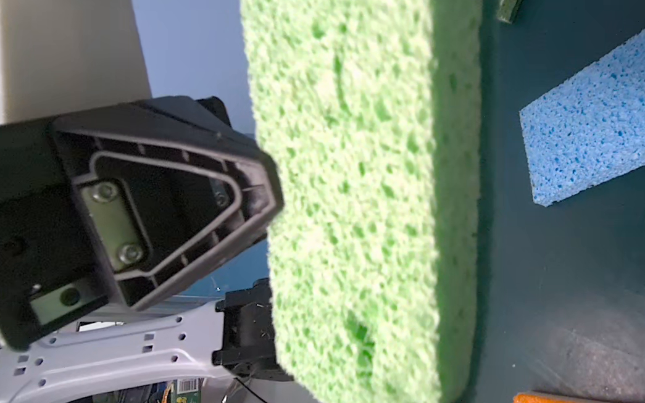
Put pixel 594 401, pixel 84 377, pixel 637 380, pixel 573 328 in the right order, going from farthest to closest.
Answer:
pixel 84 377
pixel 573 328
pixel 594 401
pixel 637 380

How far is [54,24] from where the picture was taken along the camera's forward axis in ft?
0.525

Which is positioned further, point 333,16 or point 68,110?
point 68,110

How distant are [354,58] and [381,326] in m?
0.054

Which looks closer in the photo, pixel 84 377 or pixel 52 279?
pixel 52 279

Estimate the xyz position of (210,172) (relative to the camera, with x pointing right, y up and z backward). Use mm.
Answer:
(-31, 9, -139)

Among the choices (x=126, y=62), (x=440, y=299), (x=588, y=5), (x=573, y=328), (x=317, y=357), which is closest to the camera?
(x=440, y=299)

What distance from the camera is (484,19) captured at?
0.068 meters

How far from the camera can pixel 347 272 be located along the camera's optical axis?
0.100 metres

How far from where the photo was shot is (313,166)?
0.106 meters

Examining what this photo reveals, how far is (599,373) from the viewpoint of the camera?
0.752ft

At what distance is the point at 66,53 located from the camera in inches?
6.40

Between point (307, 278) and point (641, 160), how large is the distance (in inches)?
8.80

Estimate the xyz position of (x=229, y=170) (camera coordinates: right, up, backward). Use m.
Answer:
(-0.025, 0.009, -0.134)

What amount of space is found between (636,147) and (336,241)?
8.67 inches

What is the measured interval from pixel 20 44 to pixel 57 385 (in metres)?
0.391

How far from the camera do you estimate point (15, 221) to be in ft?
0.508

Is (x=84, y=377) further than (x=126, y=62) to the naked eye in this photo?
Yes

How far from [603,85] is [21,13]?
11.41 inches

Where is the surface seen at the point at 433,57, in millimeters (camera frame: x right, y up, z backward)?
(19, 23, -67)

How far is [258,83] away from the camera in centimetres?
12.0

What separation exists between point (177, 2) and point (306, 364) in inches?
23.07

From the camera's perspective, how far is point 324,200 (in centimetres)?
10.3
